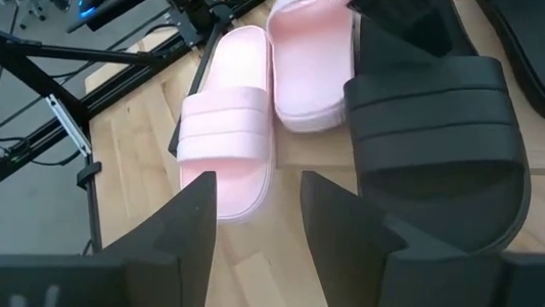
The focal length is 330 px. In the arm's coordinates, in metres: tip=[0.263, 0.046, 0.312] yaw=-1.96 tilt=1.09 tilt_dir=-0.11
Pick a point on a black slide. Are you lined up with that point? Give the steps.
Black slide: pixel (439, 123)
Going straight down, the gripper lands: below the image
Offset right in the image ≈ 0.079 m
Offset up in the image ≈ 0.086 m
Image right, in the arm's axes = (cos(yaw), sin(yaw)) = (cos(-1.96), sin(-1.96)) = (-0.379, -0.925)
Image up, in the arm's axes = (-sin(yaw), cos(yaw)) = (0.925, -0.379)
Move = offset right × image right + offset up × image up = 0.079 × (-0.379, -0.925) + 0.086 × (0.925, -0.379) = (0.050, -0.106) m
New position = tip + move = (0.263, 0.046) + (0.050, -0.106) = (0.313, -0.060) m
Length of the move = √(0.050² + (-0.106)²) = 0.117 m
Lined up (within 0.02 m)? 0.117 ≥ 0.02, so no
